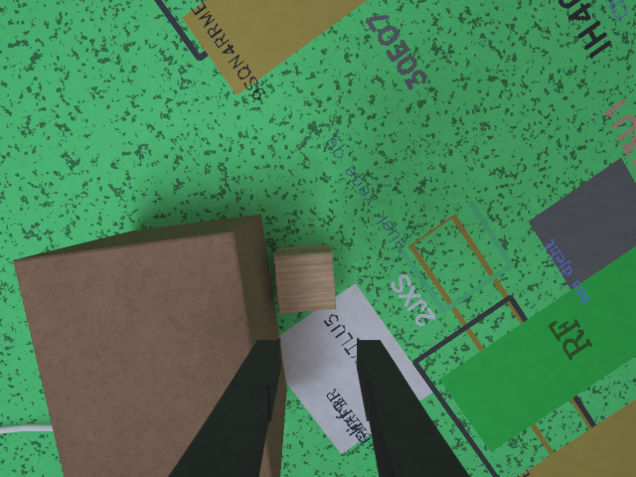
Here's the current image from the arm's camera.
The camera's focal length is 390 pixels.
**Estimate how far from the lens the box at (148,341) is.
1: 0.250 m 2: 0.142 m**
2

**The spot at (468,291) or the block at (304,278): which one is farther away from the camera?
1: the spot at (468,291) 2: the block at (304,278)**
1

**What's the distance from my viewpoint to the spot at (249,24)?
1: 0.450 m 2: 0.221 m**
2

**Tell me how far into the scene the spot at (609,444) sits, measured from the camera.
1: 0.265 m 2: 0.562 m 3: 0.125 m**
1

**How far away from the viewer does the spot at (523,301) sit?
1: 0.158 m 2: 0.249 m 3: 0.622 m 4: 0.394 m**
2

